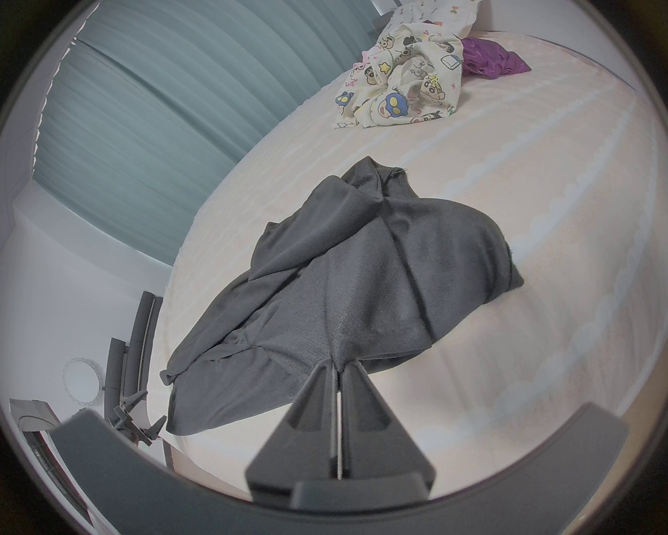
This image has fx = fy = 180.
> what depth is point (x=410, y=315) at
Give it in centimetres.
approx. 10.5 centimetres
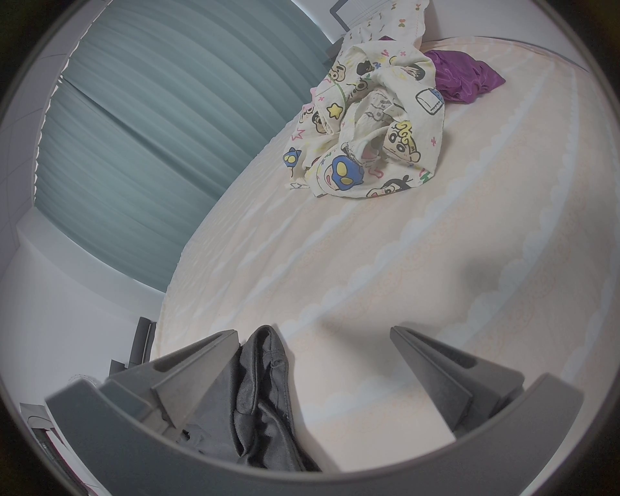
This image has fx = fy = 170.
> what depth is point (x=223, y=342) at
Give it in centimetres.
approx. 7.3 centimetres
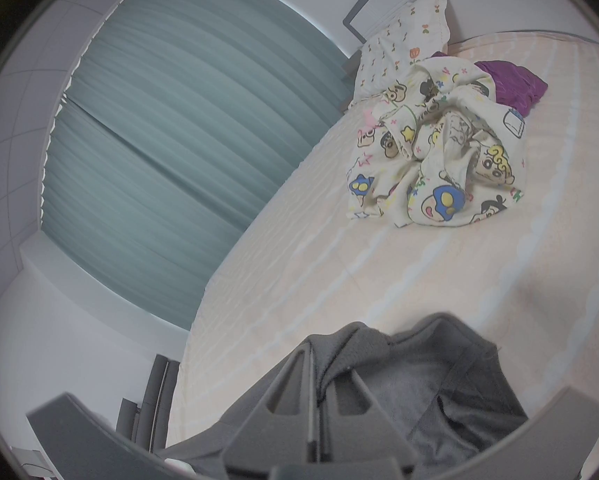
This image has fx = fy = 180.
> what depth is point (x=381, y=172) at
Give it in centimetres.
approx. 21.8 centimetres
